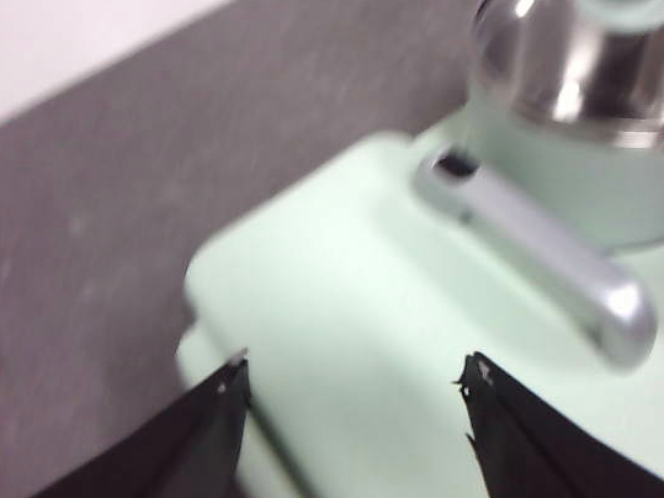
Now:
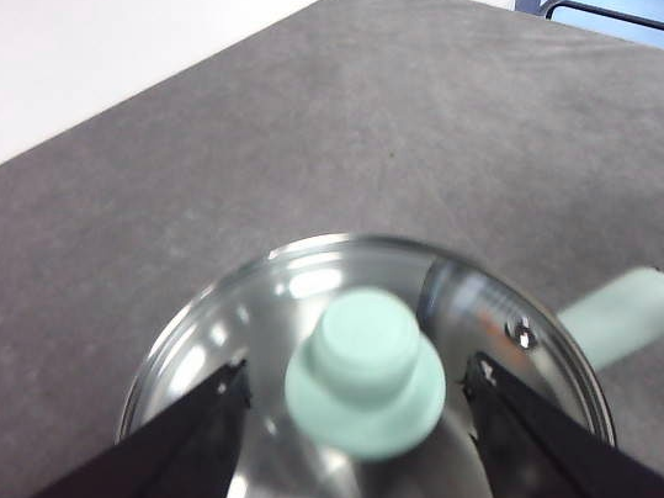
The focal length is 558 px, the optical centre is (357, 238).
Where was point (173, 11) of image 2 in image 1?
out of view
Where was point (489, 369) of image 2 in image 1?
on the gripper
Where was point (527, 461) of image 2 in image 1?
on the gripper
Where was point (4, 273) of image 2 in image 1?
[309, 39]
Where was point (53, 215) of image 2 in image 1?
[337, 4]
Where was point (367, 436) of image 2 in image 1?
[622, 28]
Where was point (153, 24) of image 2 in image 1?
out of view
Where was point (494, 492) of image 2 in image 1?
on the gripper
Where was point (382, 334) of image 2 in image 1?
out of view
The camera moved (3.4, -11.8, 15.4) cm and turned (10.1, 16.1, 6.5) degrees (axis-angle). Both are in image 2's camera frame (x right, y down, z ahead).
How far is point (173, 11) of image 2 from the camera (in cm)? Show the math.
Match in image 1: out of view, so can't triangulate
Depth by eye ~ 62.3 cm
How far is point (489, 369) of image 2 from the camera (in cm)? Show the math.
Match in image 1: it moves with the camera, so can't triangulate
Depth by eye ~ 10.9 cm
